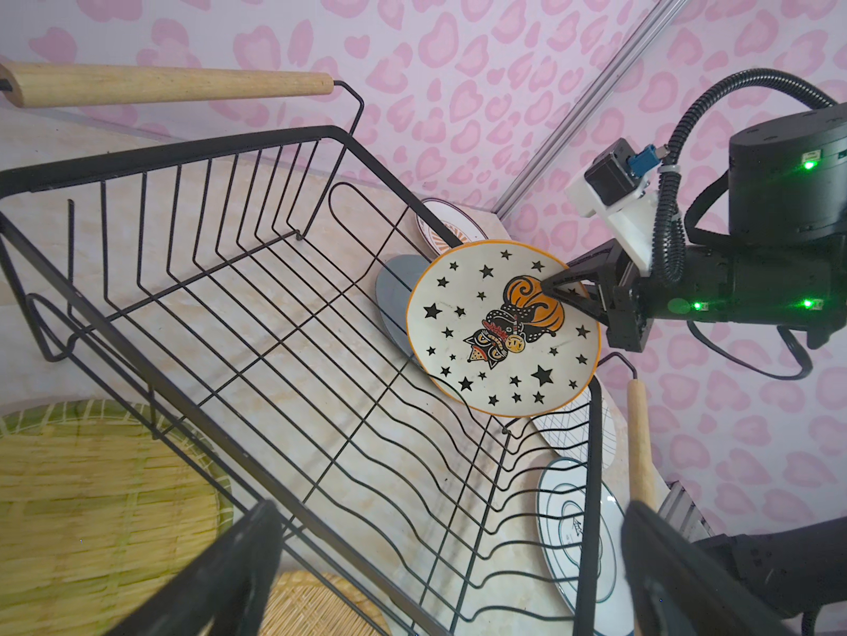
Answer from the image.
Looking at the image, is the star plate at (502, 330) situated on the gripper's left or right?
Hmm, right.
Would moving the gripper 10 centimeters in its pointing direction leave it still before the star plate at (502, 330)?
yes
Is the tool tip left of the green-rimmed woven plate at (63, 496)?
no
Can you tell how far the green-rimmed woven plate at (63, 496) is from the camera, in cm? No need to be exact.
I'd say 23 centimeters.
